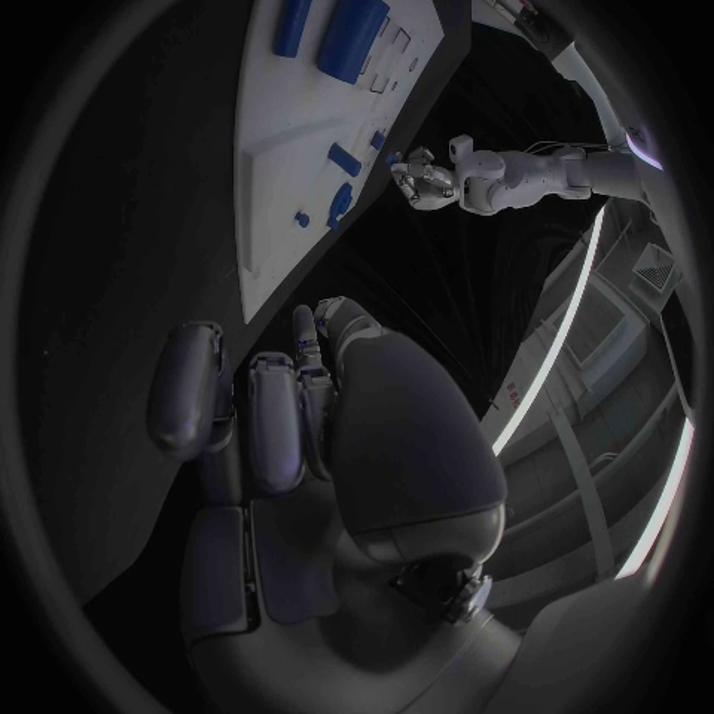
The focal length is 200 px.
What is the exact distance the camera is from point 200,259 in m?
0.119

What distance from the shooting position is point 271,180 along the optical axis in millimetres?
119

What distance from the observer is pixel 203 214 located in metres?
0.098

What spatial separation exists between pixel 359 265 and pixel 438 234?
371 millimetres

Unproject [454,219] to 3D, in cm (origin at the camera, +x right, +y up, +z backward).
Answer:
(45.7, 49.5, -75.4)

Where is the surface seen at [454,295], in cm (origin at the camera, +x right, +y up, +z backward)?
(48.8, 23.8, -87.5)

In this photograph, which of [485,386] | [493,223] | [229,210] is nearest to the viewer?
[229,210]

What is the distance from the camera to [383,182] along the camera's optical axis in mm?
601

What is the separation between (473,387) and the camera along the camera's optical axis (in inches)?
42.59

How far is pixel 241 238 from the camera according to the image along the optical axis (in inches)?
5.59

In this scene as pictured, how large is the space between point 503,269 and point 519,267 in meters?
0.158

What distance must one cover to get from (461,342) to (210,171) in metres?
1.100

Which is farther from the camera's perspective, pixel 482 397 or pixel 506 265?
pixel 482 397

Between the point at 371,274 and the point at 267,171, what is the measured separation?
0.735 metres

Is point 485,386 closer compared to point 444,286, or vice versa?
point 444,286

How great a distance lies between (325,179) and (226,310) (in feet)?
0.559

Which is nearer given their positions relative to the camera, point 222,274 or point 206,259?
point 206,259

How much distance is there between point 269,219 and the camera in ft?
0.492

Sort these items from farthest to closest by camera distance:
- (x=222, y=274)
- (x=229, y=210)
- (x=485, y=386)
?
(x=485, y=386), (x=222, y=274), (x=229, y=210)

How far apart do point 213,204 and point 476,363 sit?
123.6cm

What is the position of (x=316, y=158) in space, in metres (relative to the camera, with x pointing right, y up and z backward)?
(-0.035, 0.153, -0.155)

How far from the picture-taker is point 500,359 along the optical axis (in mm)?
1065

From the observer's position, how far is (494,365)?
3.497 feet
